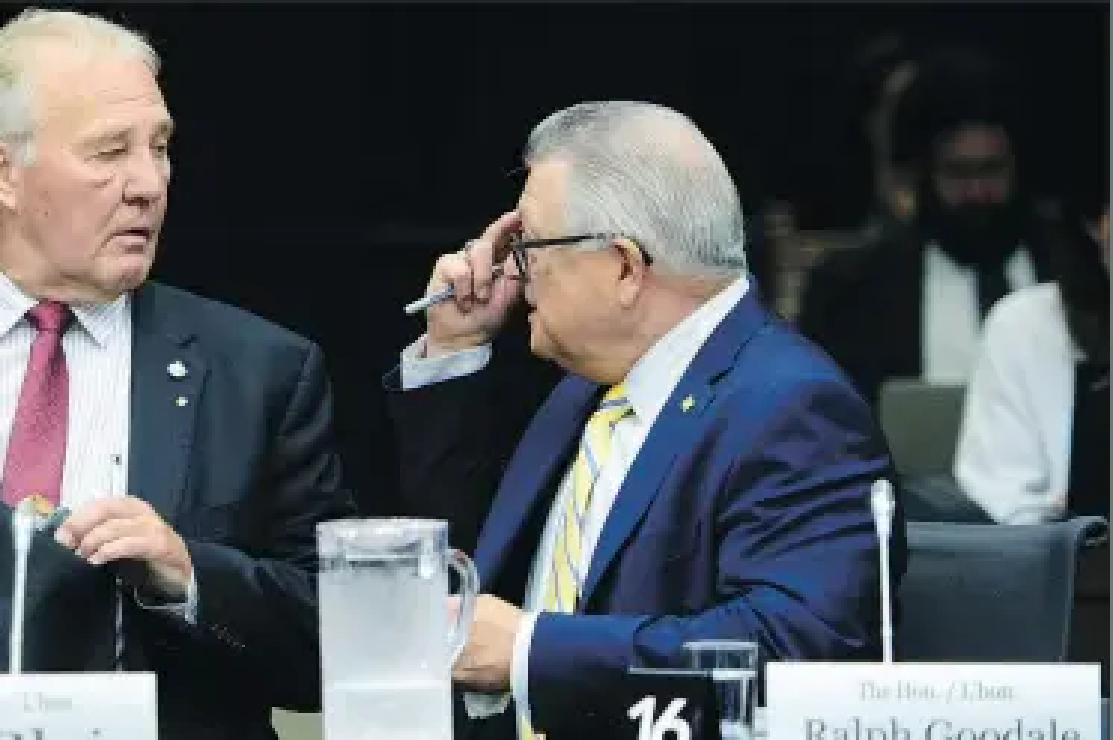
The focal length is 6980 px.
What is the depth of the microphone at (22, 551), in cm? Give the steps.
Opposite edges: (29, 499), (9, 671)
Physical span across the line of sight ≈ 14.5 cm
Span in pixels = sqrt((29 - 9)^2 + (671 - 499)^2) = 173 px
Distance from the camera = focal length * physical span / span in pixels = 6980 * 14.5 / 173 = 585.0 cm
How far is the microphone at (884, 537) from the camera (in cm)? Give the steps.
Opposite edges: (884, 480), (882, 663)
Physical span across the line of sight ≈ 15.4 cm
Span in pixels = sqrt((884 - 882)^2 + (663 - 480)^2) = 183 px
Distance from the camera = focal length * physical span / span in pixels = 6980 * 15.4 / 183 = 587.4 cm
